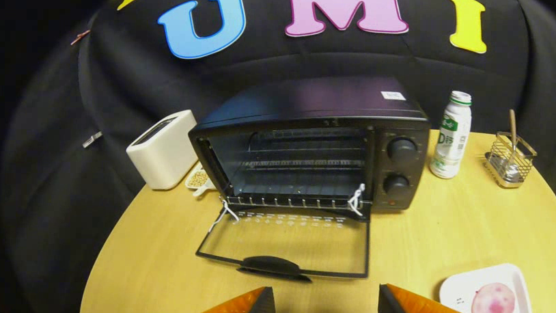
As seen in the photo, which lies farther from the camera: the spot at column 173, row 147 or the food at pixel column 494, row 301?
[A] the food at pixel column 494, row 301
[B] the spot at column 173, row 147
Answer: [B]
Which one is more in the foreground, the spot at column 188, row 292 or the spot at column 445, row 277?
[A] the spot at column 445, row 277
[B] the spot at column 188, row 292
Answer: [A]
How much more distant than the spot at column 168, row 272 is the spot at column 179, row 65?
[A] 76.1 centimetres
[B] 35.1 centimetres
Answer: [B]
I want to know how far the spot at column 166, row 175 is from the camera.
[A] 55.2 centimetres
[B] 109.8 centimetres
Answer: [A]
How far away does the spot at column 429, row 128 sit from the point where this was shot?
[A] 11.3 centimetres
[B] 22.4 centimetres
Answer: [B]
